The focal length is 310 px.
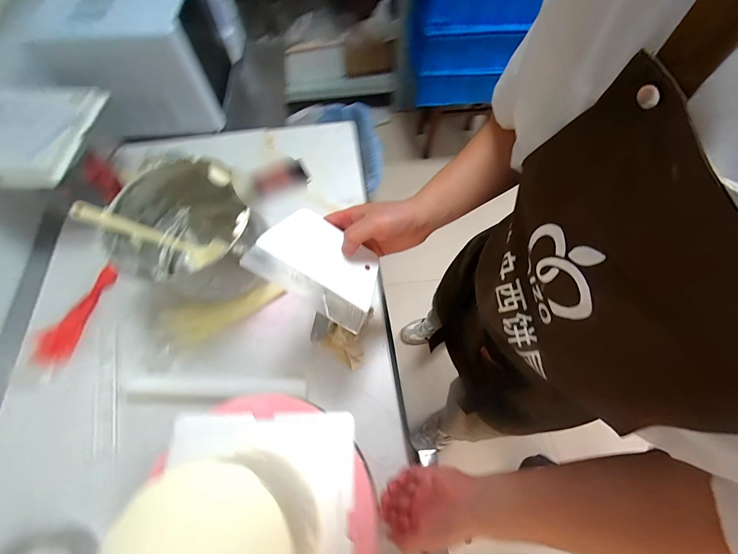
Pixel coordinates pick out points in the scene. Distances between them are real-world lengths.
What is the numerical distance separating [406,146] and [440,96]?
28.28 inches

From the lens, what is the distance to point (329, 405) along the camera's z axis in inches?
21.56

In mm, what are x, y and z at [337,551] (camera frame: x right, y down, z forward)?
(-36, 309, 349)

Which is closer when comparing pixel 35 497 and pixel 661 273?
pixel 661 273

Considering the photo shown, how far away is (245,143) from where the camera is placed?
0.832 metres

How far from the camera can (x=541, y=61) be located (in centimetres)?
25.8

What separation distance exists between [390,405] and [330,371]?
12.3cm

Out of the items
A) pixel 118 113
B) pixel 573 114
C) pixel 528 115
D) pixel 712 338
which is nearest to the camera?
pixel 712 338

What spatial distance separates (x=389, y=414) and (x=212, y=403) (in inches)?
11.95

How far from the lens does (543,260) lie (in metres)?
0.300

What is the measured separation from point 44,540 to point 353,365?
530 mm

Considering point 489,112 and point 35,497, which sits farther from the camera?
point 489,112

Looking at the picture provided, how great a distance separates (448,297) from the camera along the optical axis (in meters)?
0.633

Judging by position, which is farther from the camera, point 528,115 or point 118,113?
point 118,113

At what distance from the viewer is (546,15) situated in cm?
23.8

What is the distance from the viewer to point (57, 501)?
1.597 feet

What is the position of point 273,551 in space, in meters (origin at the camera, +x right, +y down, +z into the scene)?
(-0.085, 0.243, 0.275)

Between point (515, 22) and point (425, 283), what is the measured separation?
1.049 metres

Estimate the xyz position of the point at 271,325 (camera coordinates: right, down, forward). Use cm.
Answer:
(-18.6, 9.2, 59.0)

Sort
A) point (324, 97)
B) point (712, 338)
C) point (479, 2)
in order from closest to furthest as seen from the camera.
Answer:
point (712, 338) → point (479, 2) → point (324, 97)

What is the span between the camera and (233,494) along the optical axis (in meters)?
0.285

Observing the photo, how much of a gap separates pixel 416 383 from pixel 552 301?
1166 mm

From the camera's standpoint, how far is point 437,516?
1.237 feet
